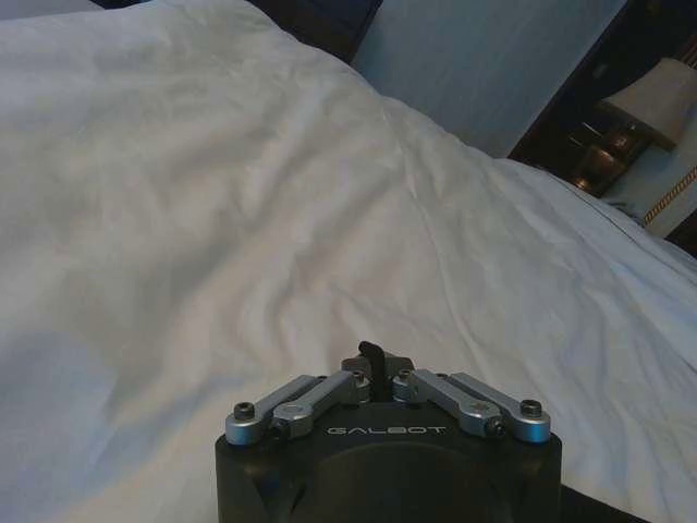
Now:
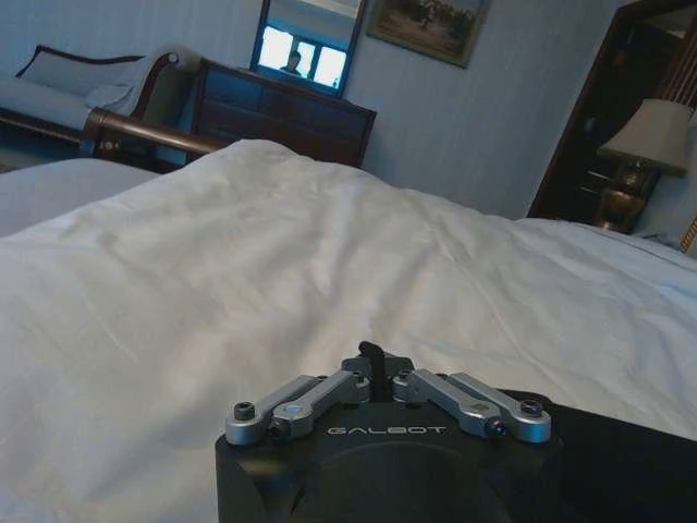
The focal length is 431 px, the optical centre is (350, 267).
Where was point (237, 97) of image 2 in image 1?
out of view
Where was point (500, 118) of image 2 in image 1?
[512, 40]
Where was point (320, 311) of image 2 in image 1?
[235, 236]
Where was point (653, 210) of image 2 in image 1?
[630, 178]
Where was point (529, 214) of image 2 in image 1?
[511, 154]
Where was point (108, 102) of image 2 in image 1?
out of view
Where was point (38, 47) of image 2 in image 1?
out of view
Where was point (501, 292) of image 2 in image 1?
[456, 244]
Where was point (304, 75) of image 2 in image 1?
out of view
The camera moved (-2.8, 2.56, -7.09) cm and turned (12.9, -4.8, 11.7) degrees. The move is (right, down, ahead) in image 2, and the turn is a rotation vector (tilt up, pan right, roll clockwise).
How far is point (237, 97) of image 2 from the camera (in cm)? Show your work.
In image 1: out of view, so can't triangulate
Depth by eye ~ 275.3 cm
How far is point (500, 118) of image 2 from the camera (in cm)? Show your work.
In image 1: (512, 40)
Lens distortion: small
Without the rotation = (512, 40) rotated by (-12.9, 4.8, -11.7) degrees = (499, 119)
Disparity in x = 499 - 500 = -1 px, too small to triangulate
Depth by eye ~ 339.9 cm
